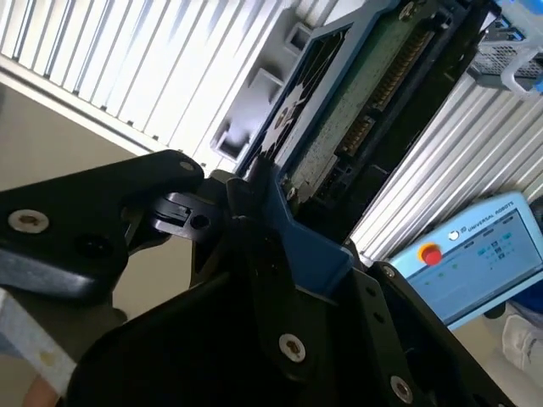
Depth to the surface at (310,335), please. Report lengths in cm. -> 7.1
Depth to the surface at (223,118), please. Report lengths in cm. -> 49.2
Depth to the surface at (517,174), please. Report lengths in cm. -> 53.9
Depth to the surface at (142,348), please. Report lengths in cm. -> 6.1
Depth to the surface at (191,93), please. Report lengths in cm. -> 47.7
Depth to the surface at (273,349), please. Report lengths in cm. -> 6.3
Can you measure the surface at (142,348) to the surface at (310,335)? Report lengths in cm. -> 3.3
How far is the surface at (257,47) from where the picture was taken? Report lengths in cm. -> 45.4
